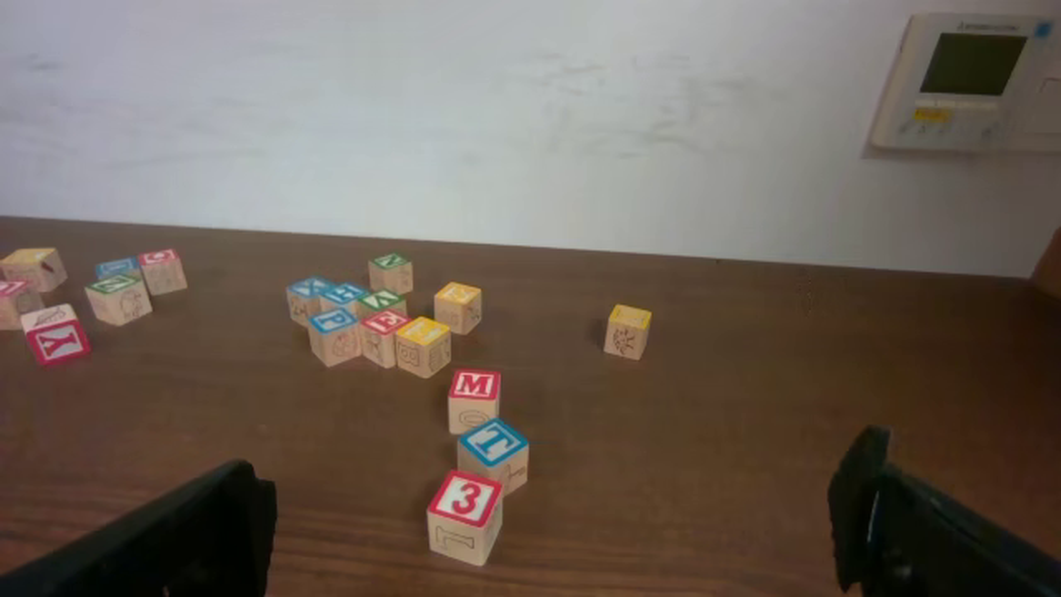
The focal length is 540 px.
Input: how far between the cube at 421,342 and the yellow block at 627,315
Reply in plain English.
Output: The cube at 421,342 and the yellow block at 627,315 are 16.7 cm apart.
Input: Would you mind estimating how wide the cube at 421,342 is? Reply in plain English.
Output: The cube at 421,342 measures 3.9 cm across.
